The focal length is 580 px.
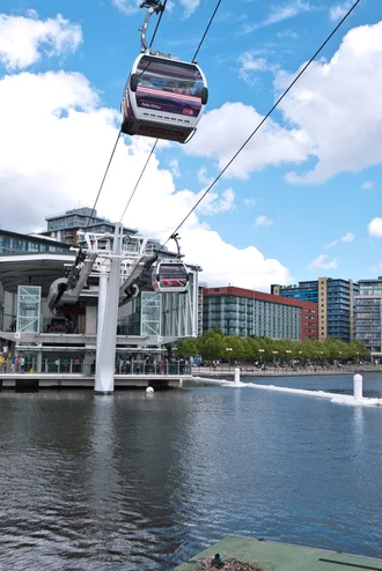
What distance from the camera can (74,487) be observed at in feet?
46.9

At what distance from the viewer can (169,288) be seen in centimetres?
4250

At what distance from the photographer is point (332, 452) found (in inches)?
793

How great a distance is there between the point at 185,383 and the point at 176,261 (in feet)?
111

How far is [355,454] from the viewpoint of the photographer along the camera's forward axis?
64.7 ft

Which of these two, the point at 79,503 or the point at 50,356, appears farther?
the point at 50,356

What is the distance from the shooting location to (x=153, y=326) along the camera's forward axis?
2242 inches

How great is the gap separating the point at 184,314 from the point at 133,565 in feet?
162

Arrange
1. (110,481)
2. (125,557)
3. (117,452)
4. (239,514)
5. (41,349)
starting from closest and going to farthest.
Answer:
(125,557), (239,514), (110,481), (117,452), (41,349)

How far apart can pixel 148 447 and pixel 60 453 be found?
3121mm

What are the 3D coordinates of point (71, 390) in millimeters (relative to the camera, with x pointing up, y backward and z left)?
(-9376, -52126, 10706)

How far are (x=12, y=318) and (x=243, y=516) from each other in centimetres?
6130

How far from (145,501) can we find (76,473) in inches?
139

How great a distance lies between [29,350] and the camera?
5645cm

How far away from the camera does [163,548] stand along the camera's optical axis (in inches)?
387

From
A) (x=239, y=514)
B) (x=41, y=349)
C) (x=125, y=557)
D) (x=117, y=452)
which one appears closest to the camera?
(x=125, y=557)

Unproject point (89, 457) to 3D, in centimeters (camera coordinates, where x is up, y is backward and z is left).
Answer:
(-546, -1840, 321)

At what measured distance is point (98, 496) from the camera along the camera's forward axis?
44.0 feet

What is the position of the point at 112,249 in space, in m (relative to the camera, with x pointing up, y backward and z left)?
(2.87, -46.64, 6.19)

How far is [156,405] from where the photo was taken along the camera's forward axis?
127 ft

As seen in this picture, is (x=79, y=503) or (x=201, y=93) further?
(x=201, y=93)

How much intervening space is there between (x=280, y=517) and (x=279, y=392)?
45.7 metres

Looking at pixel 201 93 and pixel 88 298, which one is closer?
pixel 201 93
